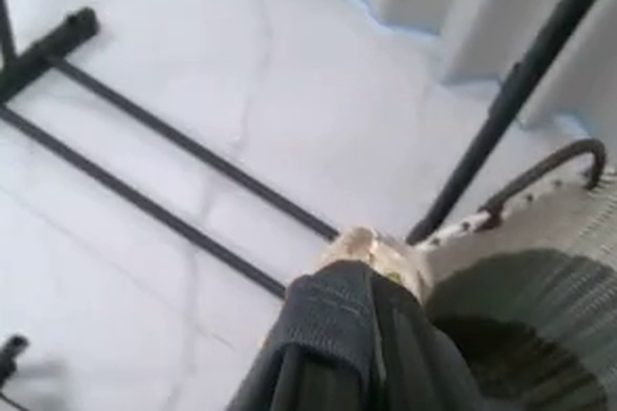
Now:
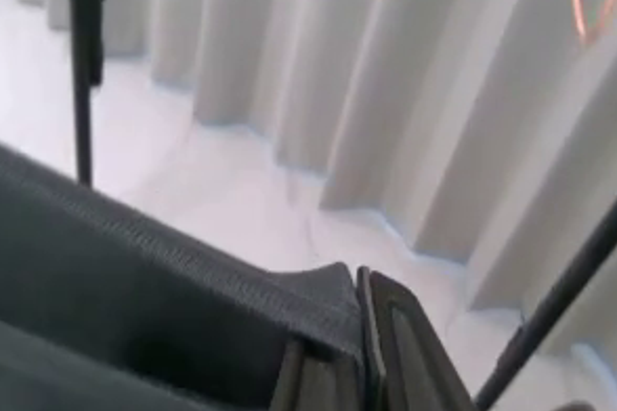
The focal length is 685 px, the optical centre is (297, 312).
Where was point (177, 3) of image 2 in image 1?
out of view
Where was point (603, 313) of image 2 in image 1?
[591, 75]
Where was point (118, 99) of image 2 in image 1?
out of view
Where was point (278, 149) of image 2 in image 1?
out of view
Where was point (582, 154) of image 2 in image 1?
out of view
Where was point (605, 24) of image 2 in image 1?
out of view
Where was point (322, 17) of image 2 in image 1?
out of view
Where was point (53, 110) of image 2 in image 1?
out of view
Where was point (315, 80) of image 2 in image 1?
out of view
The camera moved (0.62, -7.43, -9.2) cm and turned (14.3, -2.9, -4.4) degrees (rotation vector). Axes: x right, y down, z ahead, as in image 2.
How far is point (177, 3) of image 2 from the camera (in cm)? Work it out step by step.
In image 1: out of view, so can't triangulate
Estimated depth ≈ 164.8 cm
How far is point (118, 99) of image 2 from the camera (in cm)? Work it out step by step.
In image 1: out of view, so can't triangulate
Estimated depth ≈ 172.3 cm
